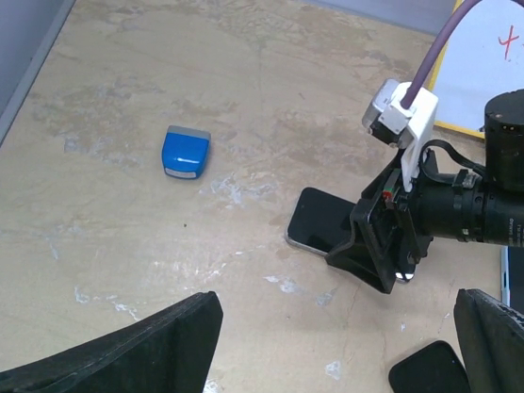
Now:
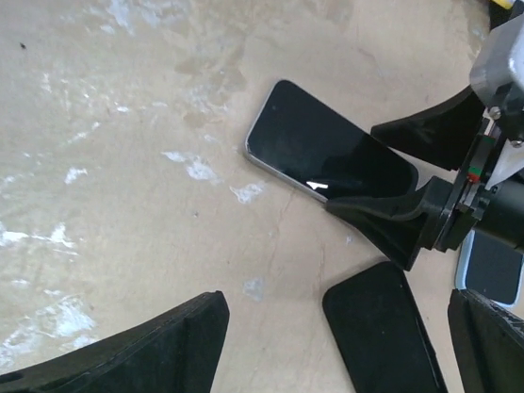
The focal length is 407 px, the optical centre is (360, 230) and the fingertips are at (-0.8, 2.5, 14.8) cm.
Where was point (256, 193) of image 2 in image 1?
[328, 298]
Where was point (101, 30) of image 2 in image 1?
[226, 208]
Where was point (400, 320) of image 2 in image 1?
[457, 392]
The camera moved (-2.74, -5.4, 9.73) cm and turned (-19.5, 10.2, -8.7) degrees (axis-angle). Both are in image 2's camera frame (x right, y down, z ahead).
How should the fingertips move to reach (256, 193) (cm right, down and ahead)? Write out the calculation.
Match in image 1: (328, 298)
Lens distortion: small
Without the rotation = (328, 298) rotated by (19.5, -10.2, 8.7) degrees = (253, 147)
Parallax in y = 147 - 193 = -46 px
Pixels from centre = 147 - 230 = -83 px
Depth = (focal length * move down - pixels from centre * move ahead) / parallax = (407 * (-5.4) - (-83) * 9.73) / (-46) = (-2197.8 - (-807.59)) / (-46) = -1390.21 / (-46) = 30.2 cm
Right of the camera = (x - centre x) * depth / focal length = (256 - 360) * 30.2 / 407 = -7.7 cm
Down from the camera = (y - centre y) * depth / focal length = (193 - 230) * 30.2 / 407 = -2.7 cm
From the fingertips = (right, down, depth) - fingertips = (-7.7, -2.7, 30.2) - (-0.8, 2.5, 14.8) = (-6.9, -5.2, 15.4) cm
Would closing now pinch that exact spot? no
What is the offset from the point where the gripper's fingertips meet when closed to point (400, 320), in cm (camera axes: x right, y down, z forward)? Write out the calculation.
Match in image 1: (457, 392)
Lens distortion: small
Without the rotation = (457, 392) rotated by (19.5, -10.2, 8.7) degrees = (365, 250)
Parallax in y = 250 - 320 = -70 px
Pixels from centre = 250 - 230 = 20 px
Depth = (focal length * move down - pixels from centre * move ahead) / parallax = (407 * (-5.4) - 20 * 9.73) / (-70) = (-2197.8 - 194.6) / (-70) = -2392.4 / (-70) = 34.2 cm
Right of the camera = (x - centre x) * depth / focal length = (400 - 360) * 34.2 / 407 = 3.4 cm
Down from the camera = (y - centre y) * depth / focal length = (320 - 230) * 34.2 / 407 = 7.6 cm
From the fingertips = (right, down, depth) - fingertips = (3.4, 7.6, 34.2) - (-0.8, 2.5, 14.8) = (4.2, 5.1, 19.4) cm
Would closing now pinch that exact spot? no
